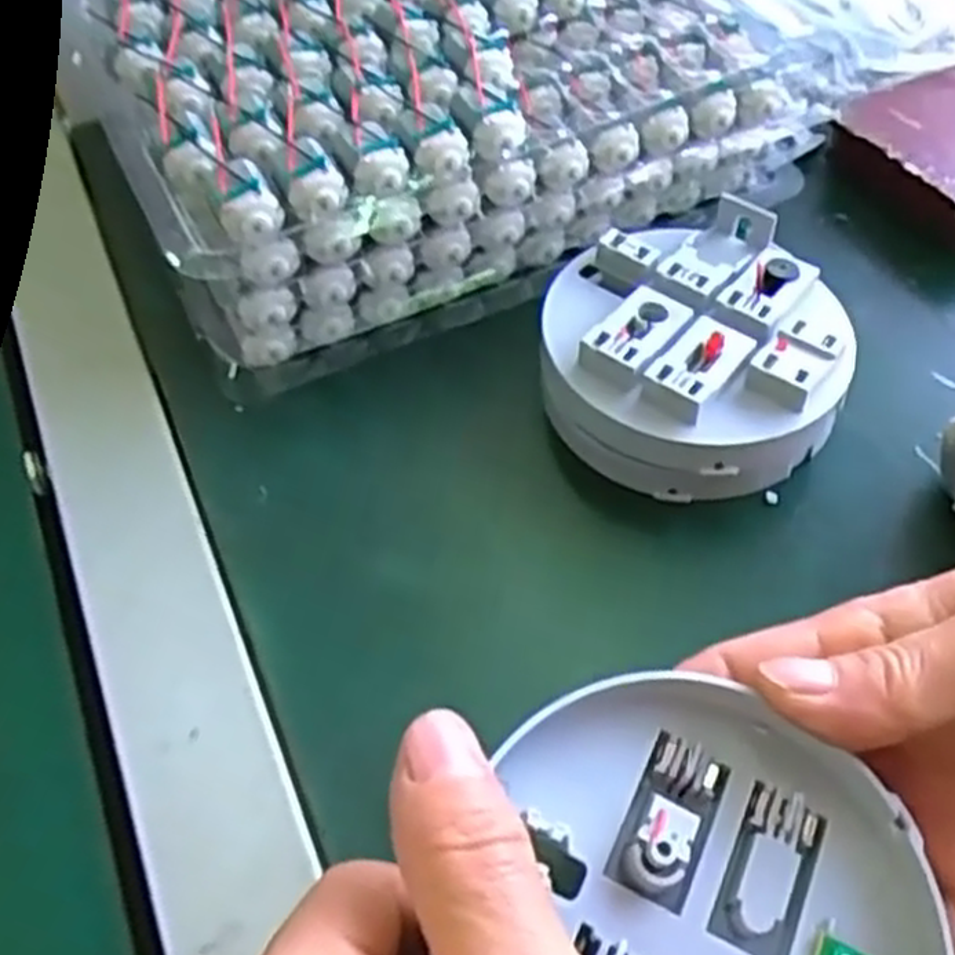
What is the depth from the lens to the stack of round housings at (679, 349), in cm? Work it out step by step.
Opposite edges: (540, 349), (856, 349)
Physical size across the view ≈ 10.9 cm
Size in pixels = 856 - 540 = 316 px
Focal length ≈ 1020 px
Depth = focal length * physical size / size in pixels = 1020 * 10.9 / 316 = 35.2 cm
